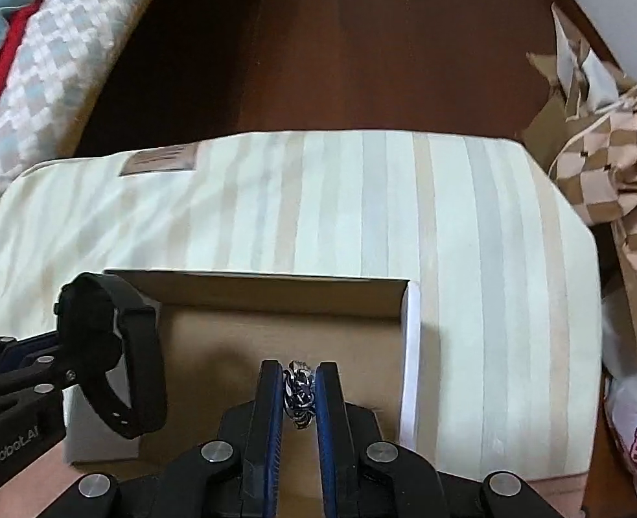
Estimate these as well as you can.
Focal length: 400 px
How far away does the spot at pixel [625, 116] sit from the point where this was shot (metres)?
Close to 0.439 m.
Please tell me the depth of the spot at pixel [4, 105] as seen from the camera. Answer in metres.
Its depth is about 0.412 m.
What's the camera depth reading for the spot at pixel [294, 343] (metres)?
The camera is 0.245 m from the spot at pixel [294, 343].
